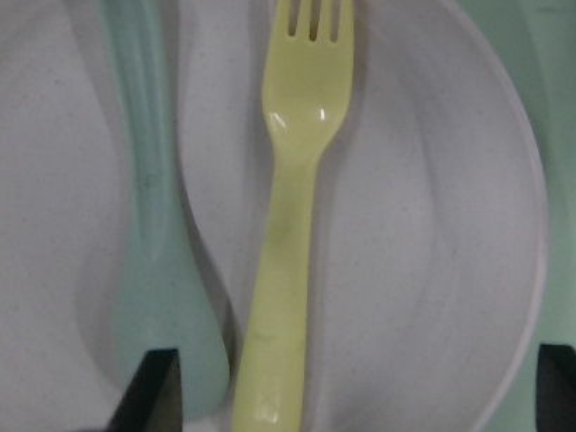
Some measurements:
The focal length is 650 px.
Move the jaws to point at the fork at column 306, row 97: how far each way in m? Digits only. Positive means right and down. [-0.01, -0.07]
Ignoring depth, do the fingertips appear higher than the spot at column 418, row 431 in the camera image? yes
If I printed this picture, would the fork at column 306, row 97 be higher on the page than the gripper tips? yes
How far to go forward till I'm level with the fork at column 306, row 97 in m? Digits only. 0.03
